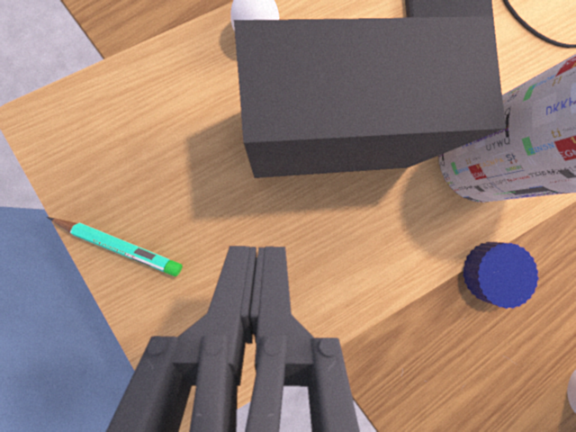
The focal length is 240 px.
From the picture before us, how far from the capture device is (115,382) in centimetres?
38.0

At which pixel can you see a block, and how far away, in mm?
(364,91), 112 mm

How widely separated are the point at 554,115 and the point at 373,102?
90 millimetres

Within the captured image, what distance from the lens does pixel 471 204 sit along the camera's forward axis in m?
0.20

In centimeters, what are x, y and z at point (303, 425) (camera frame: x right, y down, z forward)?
(6.1, 80.8, 93.2)

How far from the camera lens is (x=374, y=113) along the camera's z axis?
0.368ft

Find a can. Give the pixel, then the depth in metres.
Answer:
(524,144), 0.132 metres

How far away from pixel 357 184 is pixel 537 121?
10.4cm

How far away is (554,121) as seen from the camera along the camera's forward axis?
0.384 feet

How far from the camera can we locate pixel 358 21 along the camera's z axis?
0.11 meters

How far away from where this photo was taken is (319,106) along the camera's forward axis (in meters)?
0.11

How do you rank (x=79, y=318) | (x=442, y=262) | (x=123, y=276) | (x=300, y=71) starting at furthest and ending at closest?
1. (x=79, y=318)
2. (x=442, y=262)
3. (x=123, y=276)
4. (x=300, y=71)

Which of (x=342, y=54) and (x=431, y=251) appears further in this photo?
(x=431, y=251)

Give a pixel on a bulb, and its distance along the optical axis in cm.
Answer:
(253,10), 16.0 cm

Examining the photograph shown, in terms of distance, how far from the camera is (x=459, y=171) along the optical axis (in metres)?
0.18

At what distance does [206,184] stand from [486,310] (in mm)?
252

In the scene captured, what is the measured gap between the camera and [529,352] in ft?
0.67

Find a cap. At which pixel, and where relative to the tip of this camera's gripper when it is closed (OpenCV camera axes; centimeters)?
(500, 274), offset (17.7, 2.4, 8.3)

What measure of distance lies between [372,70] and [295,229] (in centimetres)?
11.5

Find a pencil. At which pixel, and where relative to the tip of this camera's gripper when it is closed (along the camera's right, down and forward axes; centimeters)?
(120, 247), offset (-10.6, 0.1, 6.7)

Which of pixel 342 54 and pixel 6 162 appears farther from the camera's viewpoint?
pixel 6 162

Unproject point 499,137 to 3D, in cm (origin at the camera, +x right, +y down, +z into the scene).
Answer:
(12.7, -4.7, 14.5)
